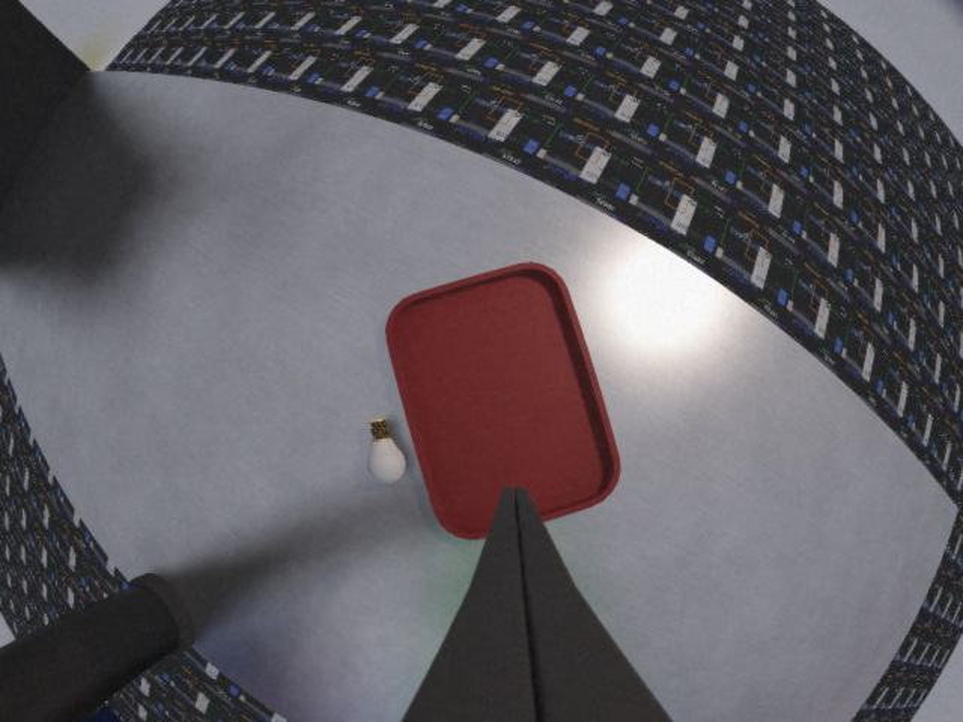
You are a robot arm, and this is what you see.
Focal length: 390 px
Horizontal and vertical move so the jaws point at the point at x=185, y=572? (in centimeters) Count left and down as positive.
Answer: (29, 17)
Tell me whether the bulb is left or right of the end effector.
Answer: left
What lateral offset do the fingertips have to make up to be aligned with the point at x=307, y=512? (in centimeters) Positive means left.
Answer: 15
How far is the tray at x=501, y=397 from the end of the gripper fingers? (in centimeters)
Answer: 13
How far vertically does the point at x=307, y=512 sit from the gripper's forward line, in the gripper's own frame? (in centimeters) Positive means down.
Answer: 9
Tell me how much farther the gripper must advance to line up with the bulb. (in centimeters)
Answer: 10
